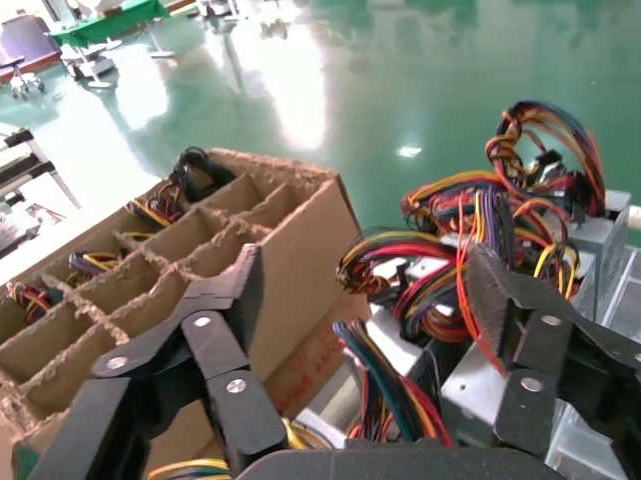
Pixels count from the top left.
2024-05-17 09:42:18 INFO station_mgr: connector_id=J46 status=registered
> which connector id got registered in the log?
The registered connector id is J46.
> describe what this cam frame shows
A black two-fingered gripper is over grey metal units with bundles of multicoloured cables, next to a divided cardboard box on the left, with a shiny green floor behind.
> depth check: the spot at pixel (560, 252) beyond the spot at pixel (216, 154)? Yes or no?
No
> The spot at pixel (453, 402) and the spot at pixel (155, 315): which of them is farther from the lens?
The spot at pixel (155, 315)
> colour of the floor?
green
> Looking at this photo, what's the depth of the spot at pixel (39, 223)?
About 187.6 cm
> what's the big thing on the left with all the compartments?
a divided cardboard box
